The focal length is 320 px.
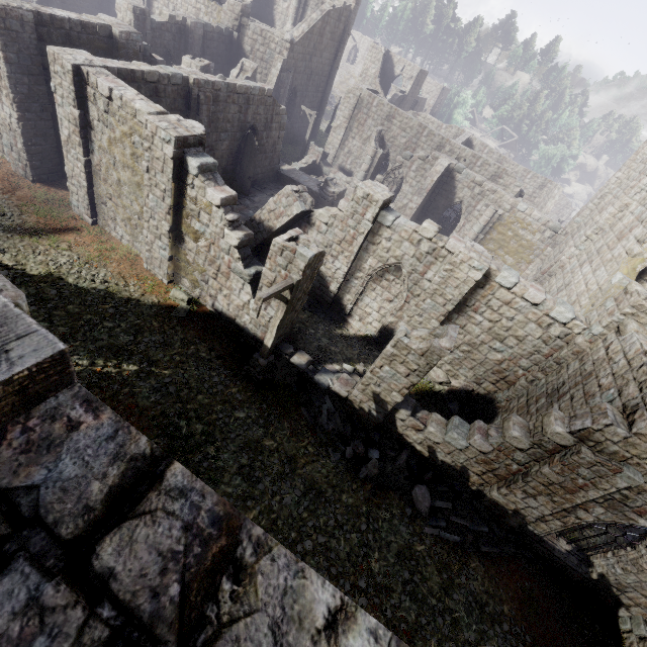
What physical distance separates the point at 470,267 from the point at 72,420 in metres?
12.9

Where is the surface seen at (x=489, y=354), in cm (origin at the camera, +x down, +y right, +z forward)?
(130, 702, 1366)

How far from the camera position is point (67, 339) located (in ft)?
33.5

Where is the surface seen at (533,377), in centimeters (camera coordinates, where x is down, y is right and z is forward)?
(215, 835, 1288)

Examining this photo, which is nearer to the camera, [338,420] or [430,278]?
[338,420]

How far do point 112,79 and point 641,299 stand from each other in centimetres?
1846

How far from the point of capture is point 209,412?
33.7 feet

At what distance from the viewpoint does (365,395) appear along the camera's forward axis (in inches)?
426

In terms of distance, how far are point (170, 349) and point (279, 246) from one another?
17.9ft

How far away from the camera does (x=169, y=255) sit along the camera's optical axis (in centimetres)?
1249

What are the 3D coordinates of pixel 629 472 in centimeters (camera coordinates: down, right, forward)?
(357, 732, 775)

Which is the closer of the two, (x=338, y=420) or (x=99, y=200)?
(x=338, y=420)

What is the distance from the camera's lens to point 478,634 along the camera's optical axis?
8672 millimetres

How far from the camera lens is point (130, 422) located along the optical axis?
916cm

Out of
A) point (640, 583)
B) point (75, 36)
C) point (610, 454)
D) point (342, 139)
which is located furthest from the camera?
point (342, 139)

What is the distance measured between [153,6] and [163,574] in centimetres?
4200

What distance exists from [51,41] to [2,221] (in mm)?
7421

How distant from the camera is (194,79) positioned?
14141 millimetres

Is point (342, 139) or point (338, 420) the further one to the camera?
point (342, 139)

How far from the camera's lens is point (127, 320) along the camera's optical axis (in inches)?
454

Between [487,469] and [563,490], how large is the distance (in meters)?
1.94

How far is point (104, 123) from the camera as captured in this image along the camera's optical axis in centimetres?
1133

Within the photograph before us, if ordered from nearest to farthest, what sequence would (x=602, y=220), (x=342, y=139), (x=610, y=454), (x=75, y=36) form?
1. (x=610, y=454)
2. (x=75, y=36)
3. (x=602, y=220)
4. (x=342, y=139)
